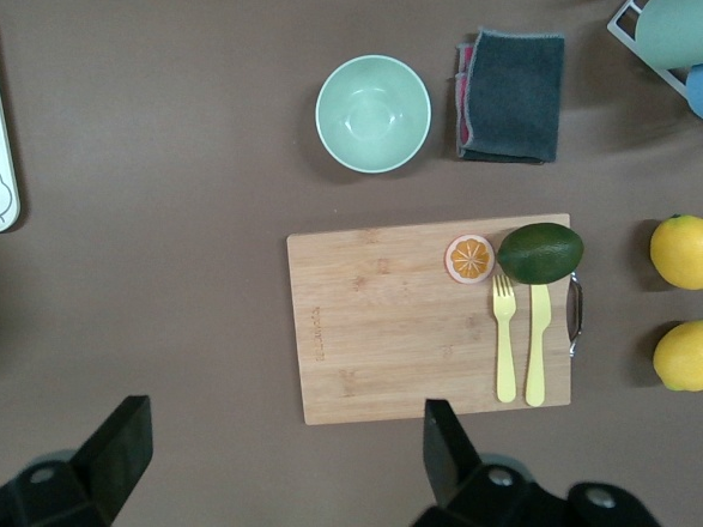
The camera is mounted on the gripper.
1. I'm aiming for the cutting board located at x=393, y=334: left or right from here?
Right.
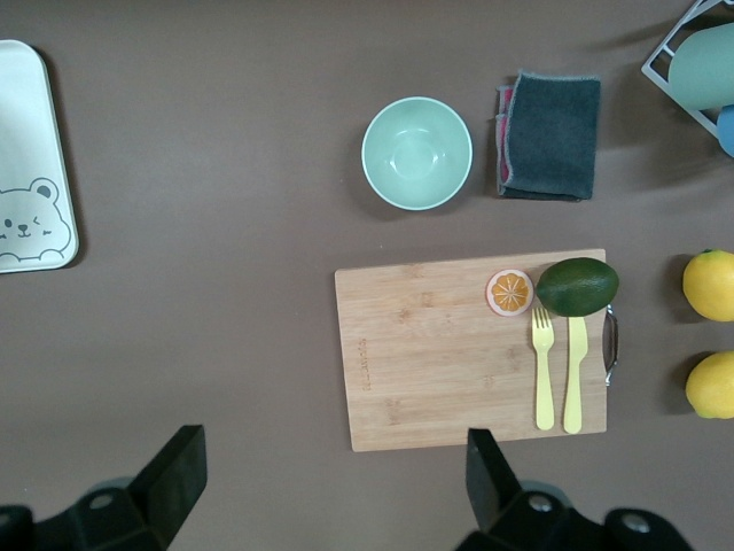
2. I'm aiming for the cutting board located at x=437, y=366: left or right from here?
Right.
